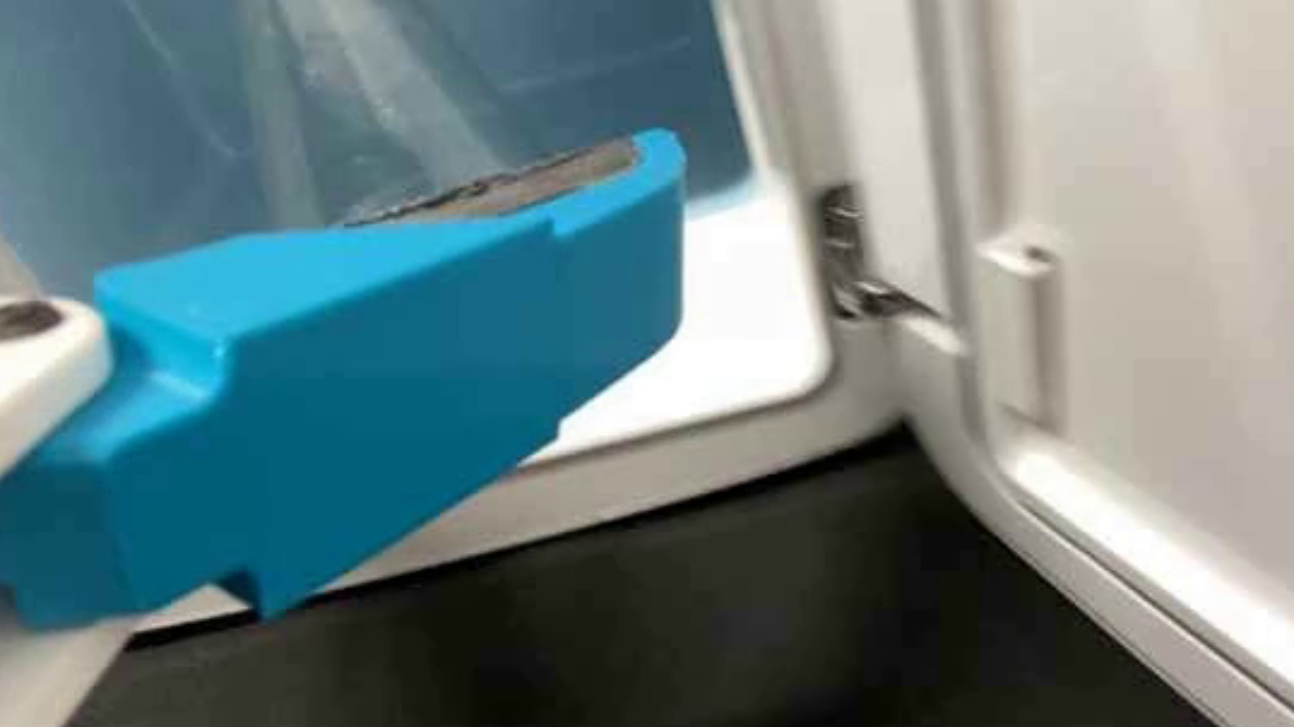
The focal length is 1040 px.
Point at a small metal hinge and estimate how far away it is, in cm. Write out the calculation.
Location: (862, 299)
Edge pixels: (820, 209), (884, 316)
Size in pixels = √((884 − 820)² + (316 − 209)²) = 125 px
True size ≈ 2.8 cm
Distance = focal length × true size / size in pixels = 1040 × 2.8 / 125 = 23.3 cm
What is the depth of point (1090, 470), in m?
0.195
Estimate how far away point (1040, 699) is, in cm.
20.0
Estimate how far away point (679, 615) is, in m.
0.236
